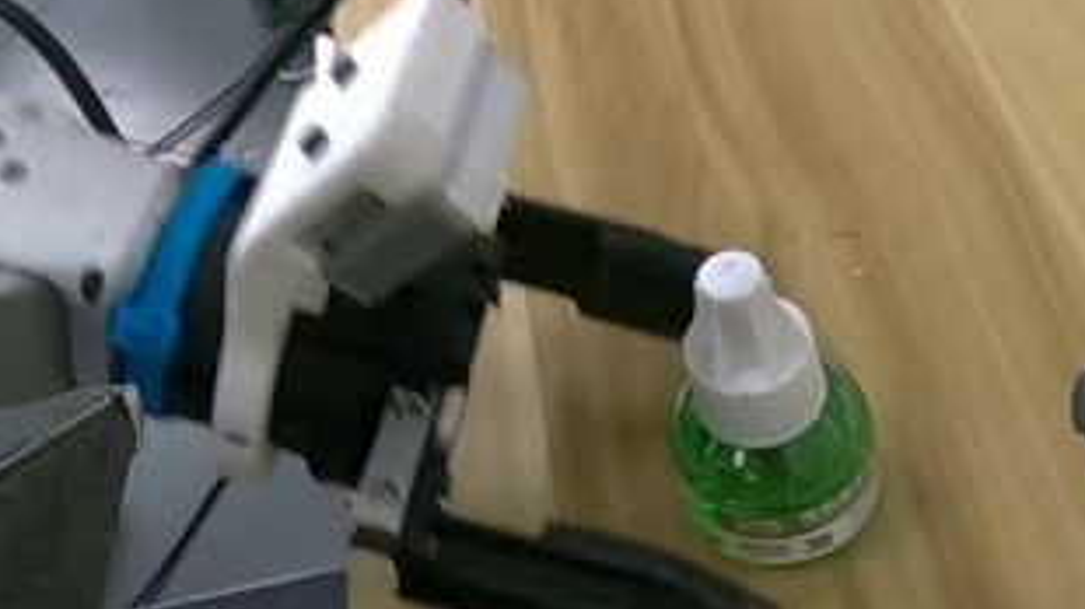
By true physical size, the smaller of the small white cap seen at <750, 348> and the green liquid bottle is the small white cap.
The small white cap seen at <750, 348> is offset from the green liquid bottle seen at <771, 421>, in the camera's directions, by 0.006 metres to the left, 0.015 metres up and 0.008 metres back.
